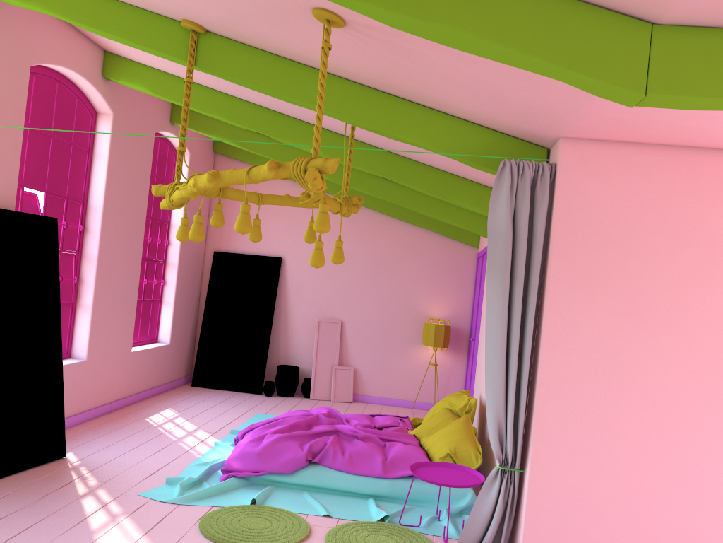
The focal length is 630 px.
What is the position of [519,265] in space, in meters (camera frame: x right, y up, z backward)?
(1.03, 0.09, -4.08)

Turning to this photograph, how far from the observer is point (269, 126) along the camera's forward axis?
6.61 m

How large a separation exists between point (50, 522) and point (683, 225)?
4.67 metres

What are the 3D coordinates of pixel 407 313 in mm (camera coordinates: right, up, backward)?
(746, -561, -10098)

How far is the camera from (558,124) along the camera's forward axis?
12.5 ft

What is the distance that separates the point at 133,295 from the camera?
806 centimetres

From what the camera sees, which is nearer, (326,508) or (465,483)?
(465,483)

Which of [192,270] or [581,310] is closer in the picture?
[581,310]

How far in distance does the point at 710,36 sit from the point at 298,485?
15.3ft

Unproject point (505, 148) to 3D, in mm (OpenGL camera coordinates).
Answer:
(1009, 907, -4377)

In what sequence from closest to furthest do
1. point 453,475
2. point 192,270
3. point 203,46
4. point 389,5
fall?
point 389,5, point 203,46, point 453,475, point 192,270

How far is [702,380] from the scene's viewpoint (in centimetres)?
389

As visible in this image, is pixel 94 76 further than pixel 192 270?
No

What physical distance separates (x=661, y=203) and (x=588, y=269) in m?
0.61

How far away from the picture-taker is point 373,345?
33.3 feet

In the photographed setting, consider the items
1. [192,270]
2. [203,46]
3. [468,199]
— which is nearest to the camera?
[203,46]

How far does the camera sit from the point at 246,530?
14.7 ft

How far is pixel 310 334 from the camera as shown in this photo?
33.6 feet

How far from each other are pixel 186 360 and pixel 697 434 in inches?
314

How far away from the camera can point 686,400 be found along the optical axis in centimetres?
390

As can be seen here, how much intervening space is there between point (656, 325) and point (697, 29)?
211 centimetres

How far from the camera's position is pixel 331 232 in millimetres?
10257

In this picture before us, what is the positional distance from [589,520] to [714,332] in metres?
1.40
